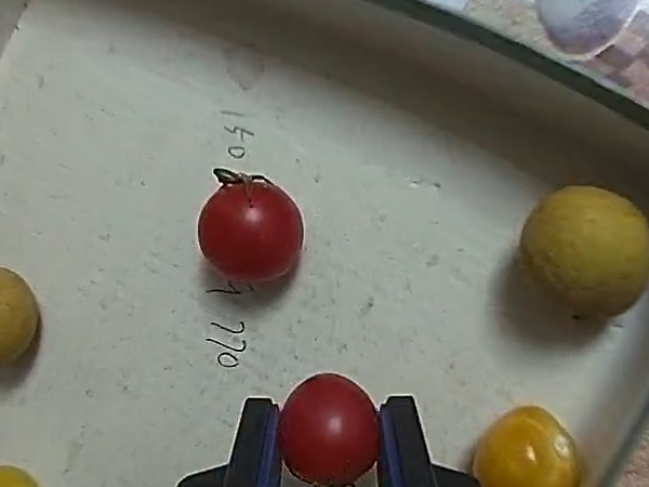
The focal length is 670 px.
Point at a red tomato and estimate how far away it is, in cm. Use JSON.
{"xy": [247, 224], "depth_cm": 13.9}
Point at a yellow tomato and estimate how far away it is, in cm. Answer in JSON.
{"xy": [524, 459], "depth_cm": 12.1}
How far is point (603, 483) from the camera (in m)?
0.106
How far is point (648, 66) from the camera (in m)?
0.139
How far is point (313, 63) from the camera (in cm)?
15.8
